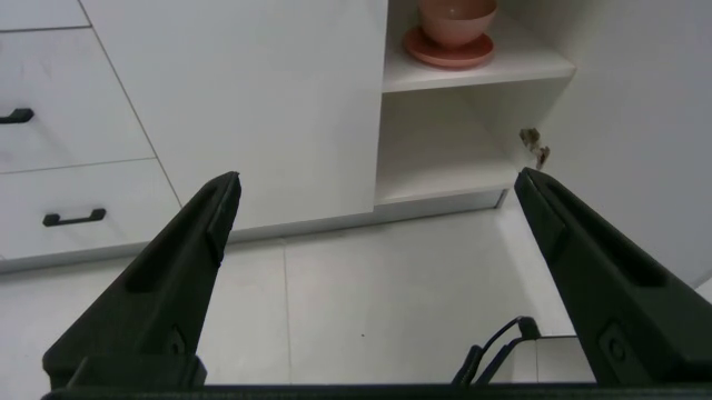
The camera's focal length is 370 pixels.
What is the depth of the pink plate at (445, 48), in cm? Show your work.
Physical span ≈ 16.5 cm
Edge pixels: (404, 44), (492, 54)
Apparent span = √((492 - 404)² + (54 - 44)²) = 89 px
Distance from the camera = focal length × physical span / apparent span = 370 × 16.5 / 89 = 68.6 cm
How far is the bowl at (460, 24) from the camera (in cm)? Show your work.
Physical span ≈ 12.0 cm
Edge pixels: (422, 24), (488, 24)
Apparent span = 488 - 422 = 66 px
Distance from the camera = focal length × physical span / apparent span = 370 × 12.0 / 66 = 67.3 cm
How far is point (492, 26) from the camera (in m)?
0.804
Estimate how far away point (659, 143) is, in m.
0.576
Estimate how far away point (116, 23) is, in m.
0.484
